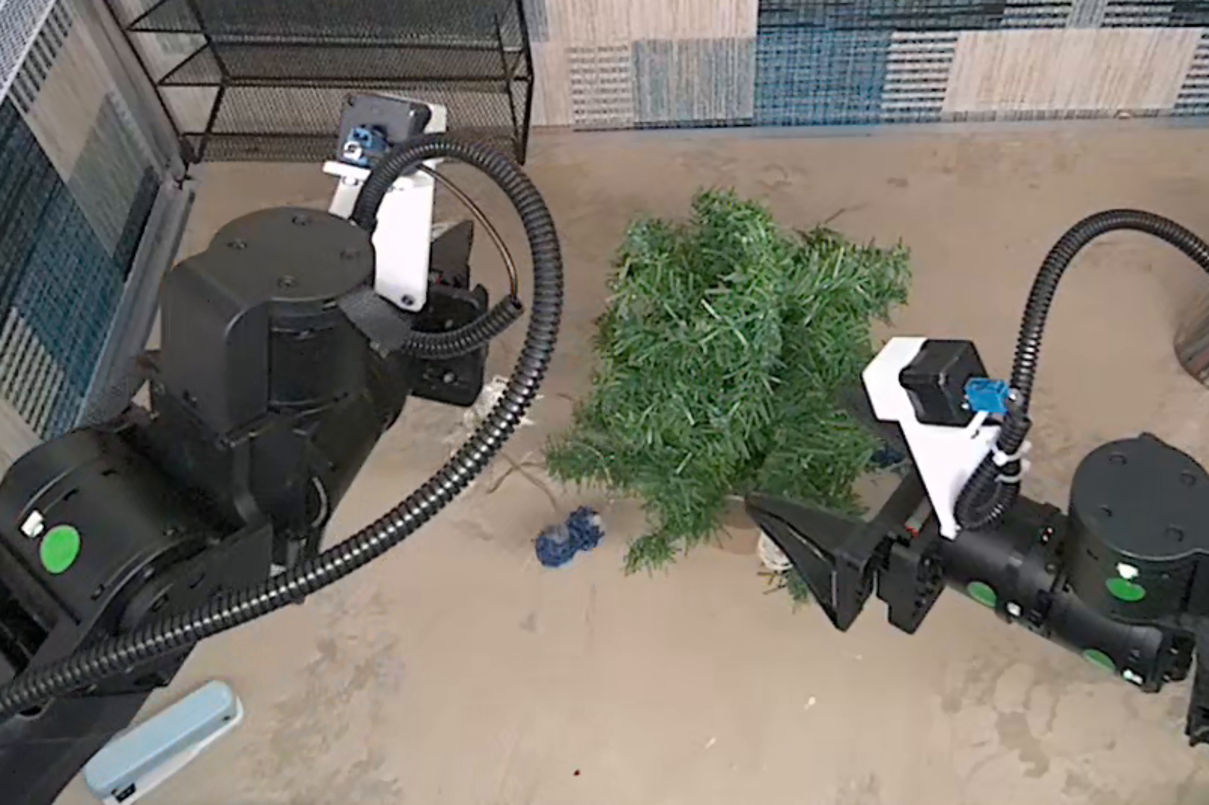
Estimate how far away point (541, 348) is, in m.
0.374
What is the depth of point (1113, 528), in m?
0.456
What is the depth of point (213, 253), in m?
0.393
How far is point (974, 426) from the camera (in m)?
0.514
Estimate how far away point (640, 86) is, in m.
1.230
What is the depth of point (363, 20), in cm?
115.3
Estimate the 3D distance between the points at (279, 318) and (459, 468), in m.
0.084
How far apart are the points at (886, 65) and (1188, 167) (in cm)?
34.0
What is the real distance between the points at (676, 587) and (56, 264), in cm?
64.2
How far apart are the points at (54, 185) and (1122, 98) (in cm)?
108.8
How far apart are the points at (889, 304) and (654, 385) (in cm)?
18.4
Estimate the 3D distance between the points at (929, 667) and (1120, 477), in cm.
46.6
